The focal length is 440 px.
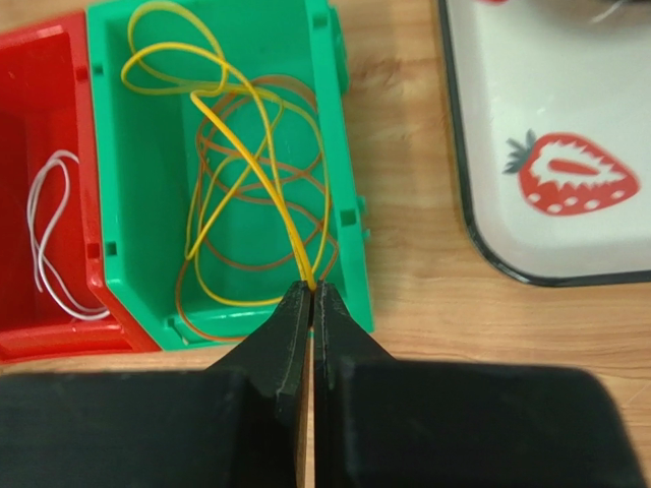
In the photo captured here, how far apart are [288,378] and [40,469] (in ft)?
0.15

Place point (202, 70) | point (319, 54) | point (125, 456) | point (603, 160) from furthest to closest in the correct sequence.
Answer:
point (202, 70) > point (603, 160) > point (319, 54) > point (125, 456)

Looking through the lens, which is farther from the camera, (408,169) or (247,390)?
(408,169)

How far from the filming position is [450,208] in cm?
25.7

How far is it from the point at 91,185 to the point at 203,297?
94 millimetres

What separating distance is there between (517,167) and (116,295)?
0.22 meters

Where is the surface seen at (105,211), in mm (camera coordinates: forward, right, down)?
(203, -104, -15)

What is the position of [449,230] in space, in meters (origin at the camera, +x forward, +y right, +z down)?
(0.256, 0.071, -0.008)

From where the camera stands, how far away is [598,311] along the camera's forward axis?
241 millimetres

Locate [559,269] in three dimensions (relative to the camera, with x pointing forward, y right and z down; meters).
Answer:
(0.237, 0.125, 0.014)

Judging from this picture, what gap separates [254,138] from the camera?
0.899 feet

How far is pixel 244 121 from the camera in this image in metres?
0.28

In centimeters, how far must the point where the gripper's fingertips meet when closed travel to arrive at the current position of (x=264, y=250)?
12.4

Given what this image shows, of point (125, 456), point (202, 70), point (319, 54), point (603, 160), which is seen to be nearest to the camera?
point (125, 456)

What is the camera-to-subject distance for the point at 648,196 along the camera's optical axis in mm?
237

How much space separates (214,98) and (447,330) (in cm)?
20.3

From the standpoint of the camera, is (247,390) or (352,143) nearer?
(247,390)

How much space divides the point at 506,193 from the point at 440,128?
0.175ft

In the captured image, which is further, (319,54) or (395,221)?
(395,221)

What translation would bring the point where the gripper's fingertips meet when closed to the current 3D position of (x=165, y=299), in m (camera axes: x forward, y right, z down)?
(0.085, -0.081, 0.014)

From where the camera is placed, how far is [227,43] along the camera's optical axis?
251mm

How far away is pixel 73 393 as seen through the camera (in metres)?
0.03

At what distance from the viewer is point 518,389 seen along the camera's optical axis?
3.4 cm

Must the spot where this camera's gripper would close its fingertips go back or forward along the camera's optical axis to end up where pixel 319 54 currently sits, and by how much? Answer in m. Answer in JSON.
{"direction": "forward", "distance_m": 0.043}

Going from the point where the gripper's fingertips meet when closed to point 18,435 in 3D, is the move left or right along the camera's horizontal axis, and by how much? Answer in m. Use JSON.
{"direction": "left", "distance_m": 0.017}

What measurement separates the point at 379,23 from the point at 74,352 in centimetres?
27.3

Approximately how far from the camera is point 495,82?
25.3cm
